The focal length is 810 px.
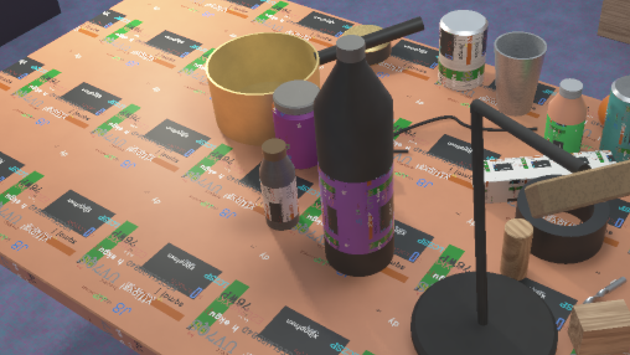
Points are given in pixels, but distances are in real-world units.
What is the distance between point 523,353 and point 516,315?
0.166 feet

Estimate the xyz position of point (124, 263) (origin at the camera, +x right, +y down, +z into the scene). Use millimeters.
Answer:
(-242, 109, 1049)

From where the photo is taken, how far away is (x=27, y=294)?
187.3 cm

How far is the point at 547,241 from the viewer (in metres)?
0.981

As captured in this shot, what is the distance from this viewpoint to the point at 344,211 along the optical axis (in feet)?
3.070

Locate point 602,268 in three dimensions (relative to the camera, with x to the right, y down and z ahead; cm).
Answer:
(35.2, 11.2, 98.7)

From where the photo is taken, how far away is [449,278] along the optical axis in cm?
96.9

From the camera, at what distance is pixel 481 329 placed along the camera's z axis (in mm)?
911

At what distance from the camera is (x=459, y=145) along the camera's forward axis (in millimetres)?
1180

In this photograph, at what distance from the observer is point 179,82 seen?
1.350 metres

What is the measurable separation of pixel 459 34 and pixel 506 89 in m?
0.110

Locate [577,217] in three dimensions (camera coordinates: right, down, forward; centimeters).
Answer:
(34.4, 5.3, 105.5)

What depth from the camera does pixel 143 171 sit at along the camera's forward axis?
118.3 centimetres

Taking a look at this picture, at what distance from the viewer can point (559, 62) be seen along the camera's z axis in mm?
2426
